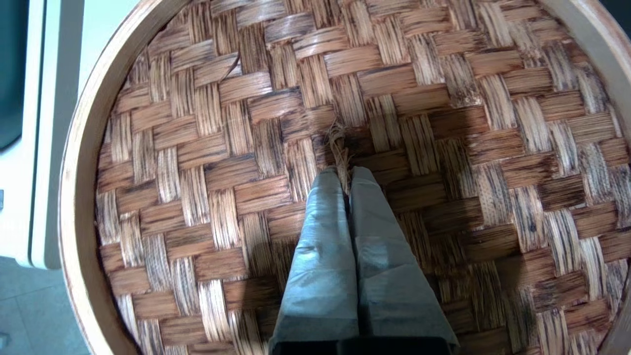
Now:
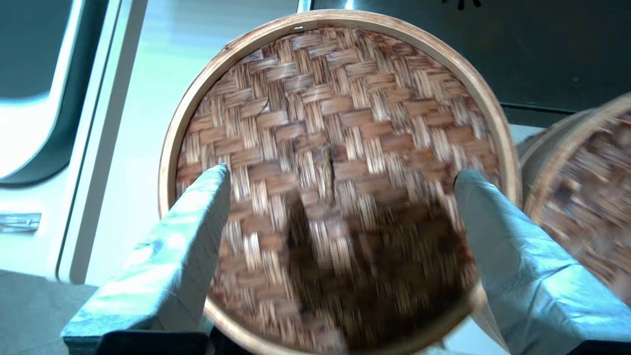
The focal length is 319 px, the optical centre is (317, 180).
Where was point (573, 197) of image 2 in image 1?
out of view
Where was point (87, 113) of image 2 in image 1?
[33, 77]
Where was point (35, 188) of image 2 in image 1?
out of view
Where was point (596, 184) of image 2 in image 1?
out of view
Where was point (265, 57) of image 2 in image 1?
out of view
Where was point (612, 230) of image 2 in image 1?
out of view
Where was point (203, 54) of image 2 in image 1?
out of view
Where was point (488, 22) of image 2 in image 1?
out of view
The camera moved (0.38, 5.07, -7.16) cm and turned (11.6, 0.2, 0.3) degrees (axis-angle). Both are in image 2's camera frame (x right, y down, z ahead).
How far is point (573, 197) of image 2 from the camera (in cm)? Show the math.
In image 1: out of view, so can't triangulate
Depth by eye ≈ 23.7 cm
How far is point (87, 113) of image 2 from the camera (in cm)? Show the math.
In image 1: (33, 77)
Lens distortion: small
Corrected for the turn = (33, 77) rotated by (-11.6, -0.2, -0.3) degrees = (43, 146)
Parallax in x = 43 - 87 = -44 px
Pixels from centre = 43 - 317 = -274 px
Depth = (focal length · move right - pixels from centre · move ahead) / parallax = (319 · 0.38 - (-274) · (-7.16)) / (-44) = (121.22 - 1961.84) / (-44) = -1840.62 / (-44) = 41.8 cm
